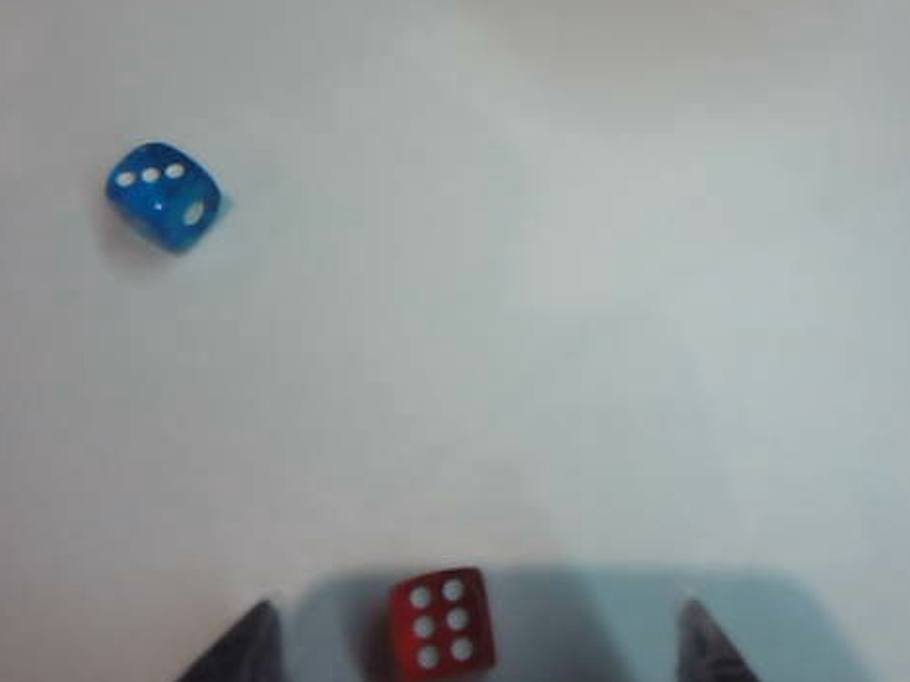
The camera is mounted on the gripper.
the red die located at (438, 626) lateral position vs fingertips (mm; positive means right): -6
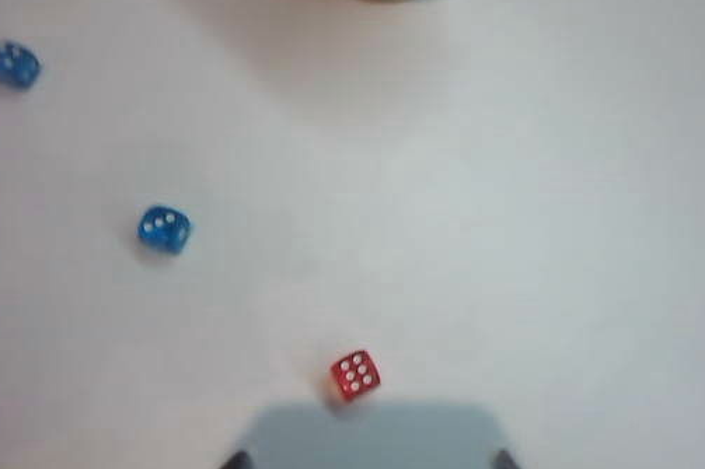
the red die located at (352, 375) lateral position vs fingertips (mm; use signs: + is right): -16
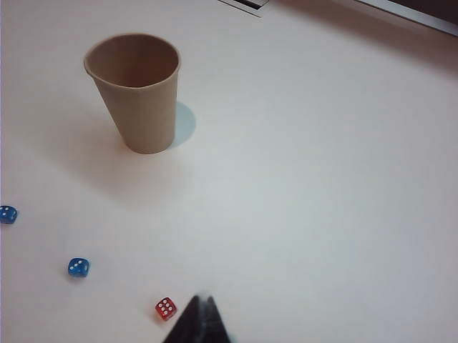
the paper cup located at (138, 92) lateral position vs fingertips (mm; use signs: + is right): -69
